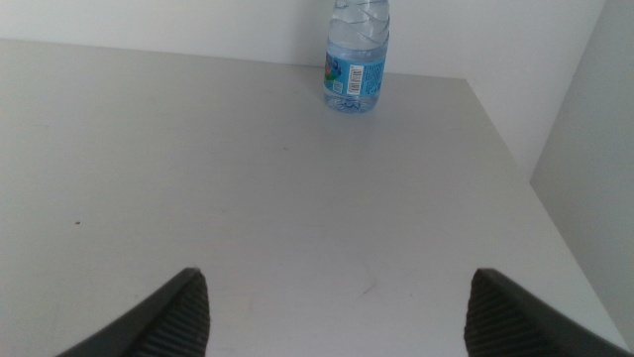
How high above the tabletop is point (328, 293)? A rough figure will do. 0 centimeters
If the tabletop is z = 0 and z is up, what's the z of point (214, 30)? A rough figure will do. 4 centimeters
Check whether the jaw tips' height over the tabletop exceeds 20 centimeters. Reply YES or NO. NO
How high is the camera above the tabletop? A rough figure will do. 24 centimeters
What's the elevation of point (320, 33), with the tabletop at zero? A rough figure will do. 5 centimeters
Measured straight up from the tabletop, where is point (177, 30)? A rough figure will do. 3 centimeters
